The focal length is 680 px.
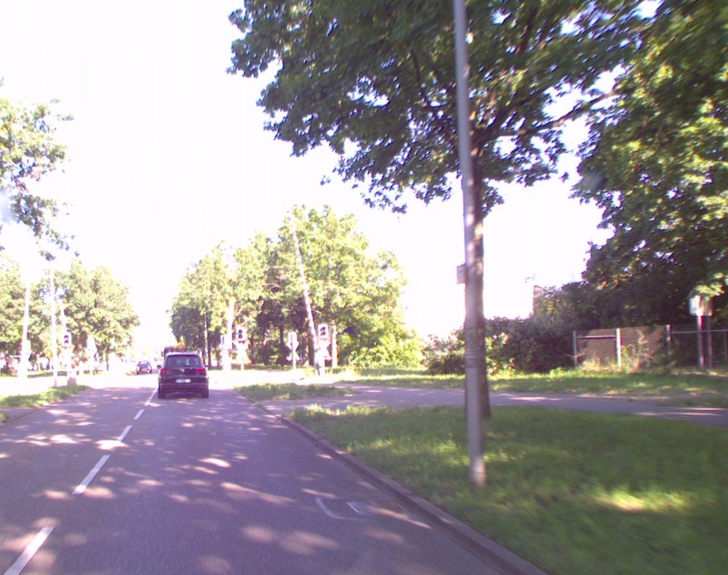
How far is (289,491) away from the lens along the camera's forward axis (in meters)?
7.43

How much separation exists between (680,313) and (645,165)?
70.8 ft

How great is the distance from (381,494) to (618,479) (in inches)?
92.6

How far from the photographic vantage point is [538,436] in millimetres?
10243

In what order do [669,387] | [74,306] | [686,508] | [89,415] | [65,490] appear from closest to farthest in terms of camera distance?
[686,508] → [65,490] → [89,415] → [669,387] → [74,306]

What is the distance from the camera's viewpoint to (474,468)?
7.31m

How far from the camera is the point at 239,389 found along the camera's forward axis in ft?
90.5

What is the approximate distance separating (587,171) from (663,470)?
734cm

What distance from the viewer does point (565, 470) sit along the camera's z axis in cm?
793

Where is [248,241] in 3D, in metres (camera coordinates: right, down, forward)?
(-10.09, -3.87, 57.22)

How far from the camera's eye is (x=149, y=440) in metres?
11.5

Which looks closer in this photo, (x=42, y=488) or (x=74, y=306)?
(x=42, y=488)

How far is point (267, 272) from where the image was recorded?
56901 mm

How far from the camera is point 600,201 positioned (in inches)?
1221

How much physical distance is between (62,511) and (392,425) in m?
6.72

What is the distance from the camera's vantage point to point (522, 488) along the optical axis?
23.6ft

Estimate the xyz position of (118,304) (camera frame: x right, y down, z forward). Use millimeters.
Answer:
(-19956, 1175, 51883)

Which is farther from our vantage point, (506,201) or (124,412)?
(124,412)

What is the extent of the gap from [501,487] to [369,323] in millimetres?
51034

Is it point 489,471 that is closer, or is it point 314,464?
point 489,471

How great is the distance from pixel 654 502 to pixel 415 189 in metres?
7.04

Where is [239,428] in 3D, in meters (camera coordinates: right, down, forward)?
(-2.59, 2.86, 13.55)

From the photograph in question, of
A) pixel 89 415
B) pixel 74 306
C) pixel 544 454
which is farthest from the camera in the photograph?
pixel 74 306
